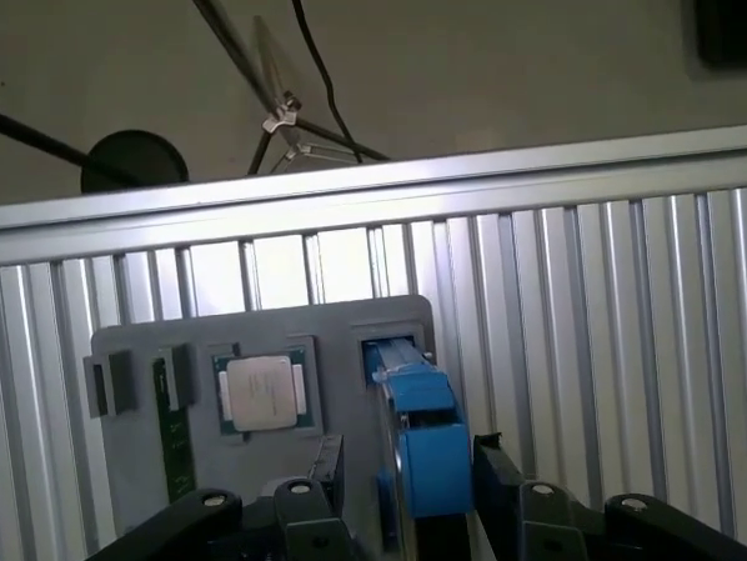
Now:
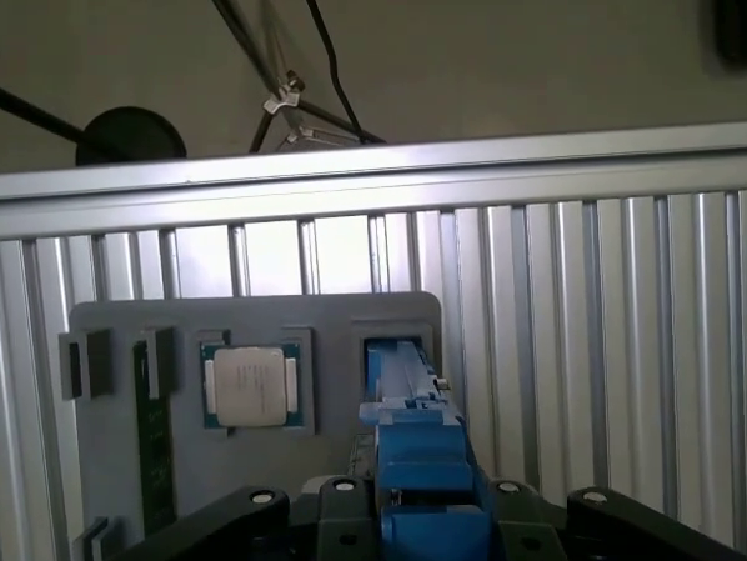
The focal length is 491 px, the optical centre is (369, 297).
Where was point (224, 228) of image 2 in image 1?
[234, 244]
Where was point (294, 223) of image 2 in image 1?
[298, 237]
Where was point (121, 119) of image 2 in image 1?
[124, 142]
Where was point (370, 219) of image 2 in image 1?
[369, 230]
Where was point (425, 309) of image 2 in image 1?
[417, 311]
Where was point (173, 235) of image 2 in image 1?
[187, 252]
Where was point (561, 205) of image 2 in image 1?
[544, 211]
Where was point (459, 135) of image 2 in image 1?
[452, 145]
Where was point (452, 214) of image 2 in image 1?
[444, 223]
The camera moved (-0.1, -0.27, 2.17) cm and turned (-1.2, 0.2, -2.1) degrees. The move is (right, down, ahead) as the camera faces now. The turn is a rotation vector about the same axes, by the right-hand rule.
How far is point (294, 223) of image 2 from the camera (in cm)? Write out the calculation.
In image 1: (298, 237)
Lens distortion: small
Without the rotation = (298, 237) rotated by (1.2, -0.2, 2.1) degrees = (298, 224)
Shift in x = 298 - 294 = 4 px, too small to triangulate
Estimated depth: about 27.5 cm
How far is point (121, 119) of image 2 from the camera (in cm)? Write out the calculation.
In image 1: (124, 142)
Lens distortion: small
Without the rotation = (124, 142) rotated by (1.2, -0.2, 2.1) degrees = (126, 121)
Shift in x = 126 - 121 = 5 px, too small to triangulate
Estimated depth: about 104.4 cm
